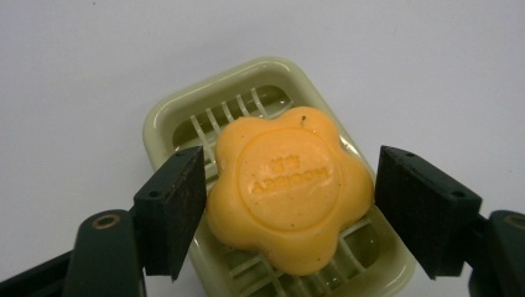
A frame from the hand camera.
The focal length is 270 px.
Question: Which is nearest the camera out of the yellow flower-shaped soap and the pale green slatted soap dish?
Answer: the yellow flower-shaped soap

Question: Does the yellow flower-shaped soap fit in 0.072 m of space side to side? True or false?
Answer: true

